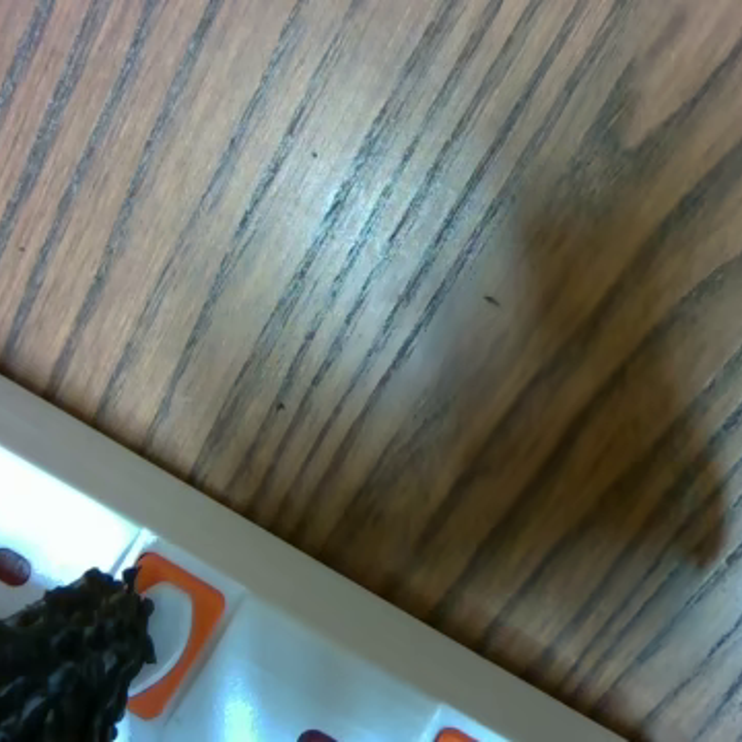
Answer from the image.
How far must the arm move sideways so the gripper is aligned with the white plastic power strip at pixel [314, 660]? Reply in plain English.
24 mm left, approximately.
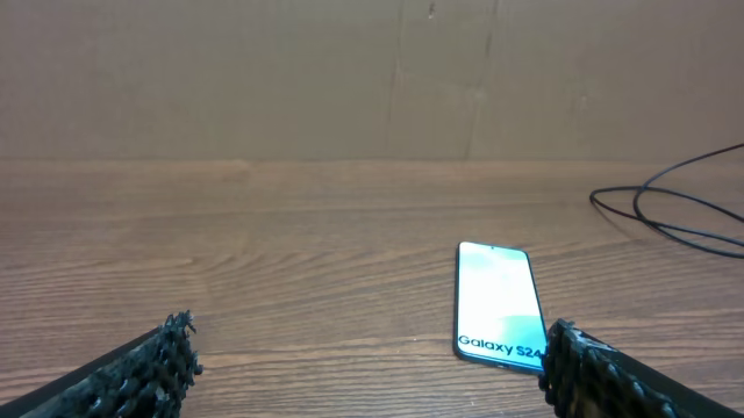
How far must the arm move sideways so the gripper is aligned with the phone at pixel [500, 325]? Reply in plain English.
107 mm right, approximately.
